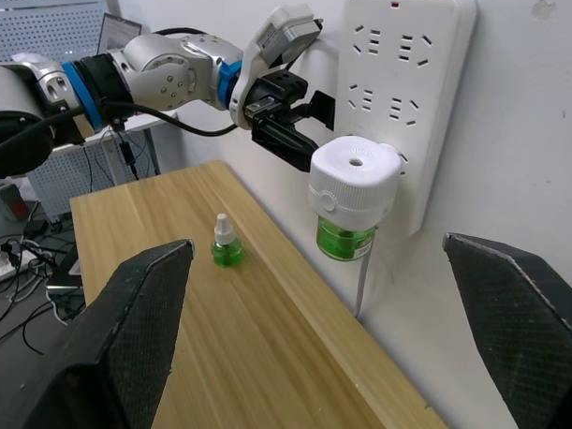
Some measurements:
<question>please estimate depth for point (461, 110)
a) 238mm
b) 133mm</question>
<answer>a)</answer>
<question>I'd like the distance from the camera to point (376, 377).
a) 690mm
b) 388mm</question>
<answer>b)</answer>
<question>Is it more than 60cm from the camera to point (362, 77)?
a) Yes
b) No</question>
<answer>b)</answer>
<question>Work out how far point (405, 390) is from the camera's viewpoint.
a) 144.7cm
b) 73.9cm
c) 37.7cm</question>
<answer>c)</answer>
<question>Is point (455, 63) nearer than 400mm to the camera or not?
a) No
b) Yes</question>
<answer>b)</answer>
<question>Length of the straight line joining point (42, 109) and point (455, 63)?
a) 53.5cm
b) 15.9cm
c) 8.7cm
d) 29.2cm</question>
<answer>d)</answer>
